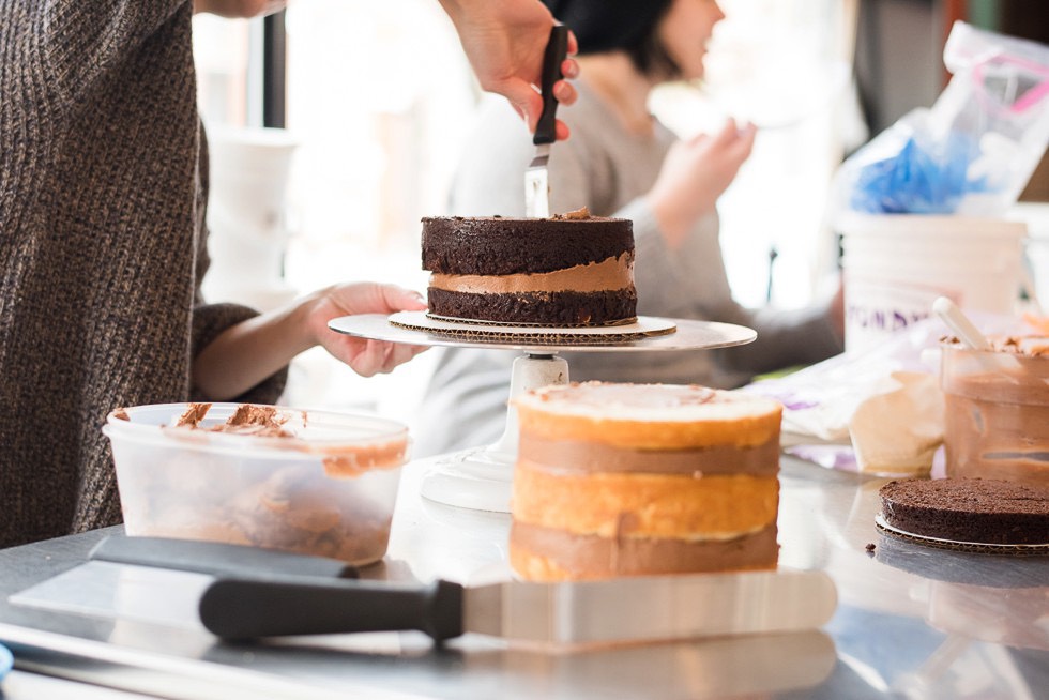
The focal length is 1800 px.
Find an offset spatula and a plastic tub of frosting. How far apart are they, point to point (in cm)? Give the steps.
Offset spatula: at (529, 609), depth ~ 97.6 cm
Plastic tub of frosting: at (259, 476), depth ~ 104.8 cm
Difference across the image ~ 17.0 cm
Depth difference = 104.8 - 97.6 = 7.2 cm
Straight-line distance = sqrt(difference across the image**2 + depth difference**2) = sqrt(17.0**2 + 7.2**2) = 18.5 cm
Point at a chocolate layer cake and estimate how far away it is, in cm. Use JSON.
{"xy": [642, 481], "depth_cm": 99.9}
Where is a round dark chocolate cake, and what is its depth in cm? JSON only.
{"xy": [531, 270], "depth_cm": 137.9}
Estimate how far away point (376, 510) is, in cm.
109.9
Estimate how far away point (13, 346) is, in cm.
137.3
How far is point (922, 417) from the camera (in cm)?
151.9
